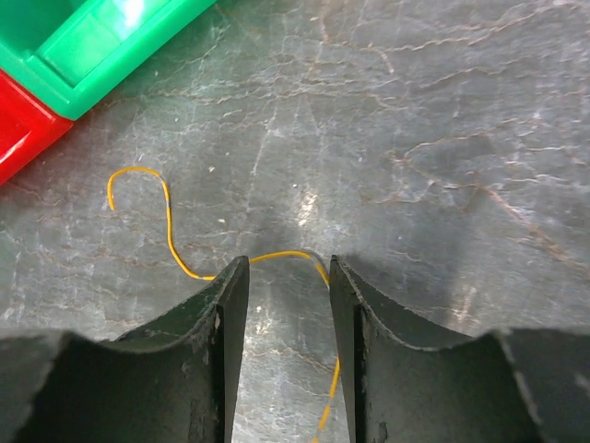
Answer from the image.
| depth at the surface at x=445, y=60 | 142 mm |
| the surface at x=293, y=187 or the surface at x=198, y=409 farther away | the surface at x=293, y=187 |
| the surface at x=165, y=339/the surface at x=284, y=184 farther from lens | the surface at x=284, y=184 |
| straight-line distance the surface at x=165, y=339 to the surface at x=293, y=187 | 100 mm |
